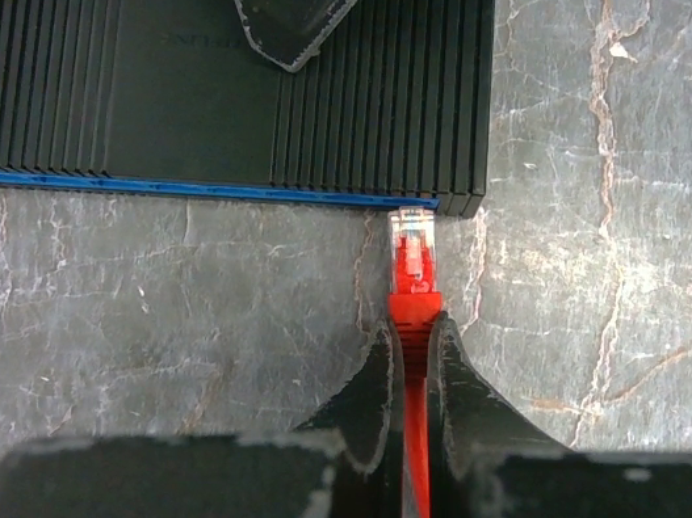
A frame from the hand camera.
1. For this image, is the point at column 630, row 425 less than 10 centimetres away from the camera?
Nope.
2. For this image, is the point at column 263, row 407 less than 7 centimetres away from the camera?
Nope.
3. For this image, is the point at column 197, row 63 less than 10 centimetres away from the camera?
Nope.
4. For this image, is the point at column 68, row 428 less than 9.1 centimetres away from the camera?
Nope.
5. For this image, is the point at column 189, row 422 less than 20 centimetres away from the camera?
Yep.
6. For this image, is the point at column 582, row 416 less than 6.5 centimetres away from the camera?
Nope.
